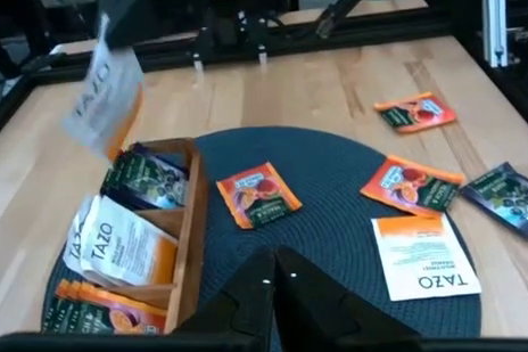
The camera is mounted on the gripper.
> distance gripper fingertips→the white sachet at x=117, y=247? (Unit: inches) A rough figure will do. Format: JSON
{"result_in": 8}
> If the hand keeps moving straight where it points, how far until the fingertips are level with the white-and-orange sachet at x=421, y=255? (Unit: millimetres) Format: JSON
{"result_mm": 178}
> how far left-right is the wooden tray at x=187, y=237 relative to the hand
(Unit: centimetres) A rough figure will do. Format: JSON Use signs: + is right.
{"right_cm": -5}
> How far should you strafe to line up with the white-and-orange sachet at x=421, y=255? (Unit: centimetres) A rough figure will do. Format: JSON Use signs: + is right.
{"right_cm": 14}
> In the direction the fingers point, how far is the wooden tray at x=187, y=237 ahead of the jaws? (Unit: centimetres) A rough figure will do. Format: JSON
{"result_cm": 18}
